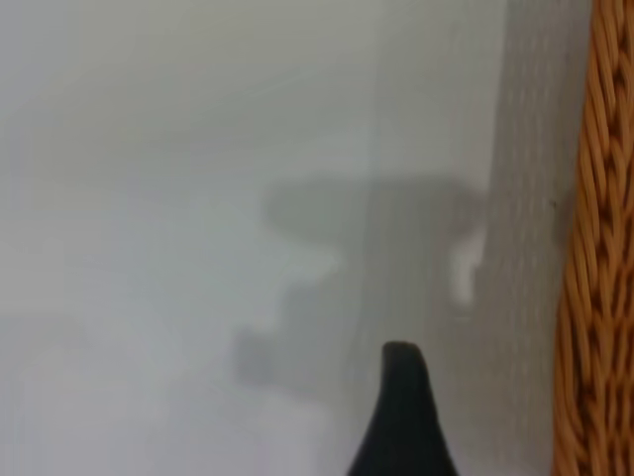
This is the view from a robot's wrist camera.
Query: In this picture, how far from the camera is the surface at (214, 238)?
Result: 29.4 centimetres
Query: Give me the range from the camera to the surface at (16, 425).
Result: 29.7 centimetres
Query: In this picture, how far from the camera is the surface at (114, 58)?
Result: 30.4 centimetres
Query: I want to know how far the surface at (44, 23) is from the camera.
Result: 30.9 centimetres
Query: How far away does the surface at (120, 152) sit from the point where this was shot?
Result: 30.0 centimetres
